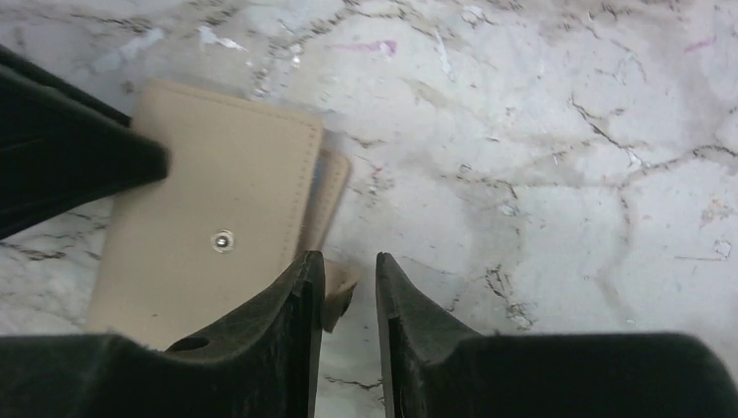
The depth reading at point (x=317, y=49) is 16.3 cm.
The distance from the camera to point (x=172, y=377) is 4.2 cm.
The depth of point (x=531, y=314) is 17.1 cm.
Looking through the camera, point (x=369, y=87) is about 16.4 cm away.
